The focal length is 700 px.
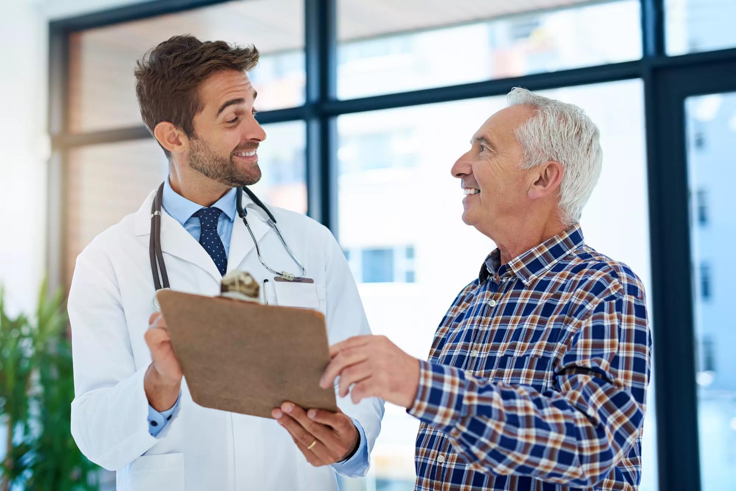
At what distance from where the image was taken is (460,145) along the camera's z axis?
10.3 feet

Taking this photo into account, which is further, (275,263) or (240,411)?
(275,263)

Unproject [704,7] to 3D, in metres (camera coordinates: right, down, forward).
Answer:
(1.30, -0.92, 2.73)

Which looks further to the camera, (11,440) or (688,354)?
(11,440)

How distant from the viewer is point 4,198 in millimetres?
3865

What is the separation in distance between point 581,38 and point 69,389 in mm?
2888

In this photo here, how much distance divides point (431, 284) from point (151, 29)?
2202 millimetres

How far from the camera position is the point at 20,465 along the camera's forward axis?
3.43 m

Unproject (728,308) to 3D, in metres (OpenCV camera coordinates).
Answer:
(1.34, 0.23, 2.63)

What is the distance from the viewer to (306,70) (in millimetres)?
3391

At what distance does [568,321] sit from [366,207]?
2192 mm

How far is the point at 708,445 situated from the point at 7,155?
3.72 meters

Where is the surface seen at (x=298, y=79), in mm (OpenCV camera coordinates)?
(-343, -822, 3484)

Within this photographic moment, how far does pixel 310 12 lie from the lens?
3428mm

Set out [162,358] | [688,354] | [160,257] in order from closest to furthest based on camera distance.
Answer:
1. [162,358]
2. [160,257]
3. [688,354]

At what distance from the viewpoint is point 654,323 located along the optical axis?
2.67 m

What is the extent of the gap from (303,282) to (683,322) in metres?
1.69

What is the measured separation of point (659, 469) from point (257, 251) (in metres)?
1.89

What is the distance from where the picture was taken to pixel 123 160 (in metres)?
3.97

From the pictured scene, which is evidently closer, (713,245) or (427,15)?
(713,245)

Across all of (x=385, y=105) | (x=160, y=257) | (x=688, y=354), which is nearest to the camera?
(x=160, y=257)

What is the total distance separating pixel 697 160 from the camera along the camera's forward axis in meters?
2.71

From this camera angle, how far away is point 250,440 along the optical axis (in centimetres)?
156
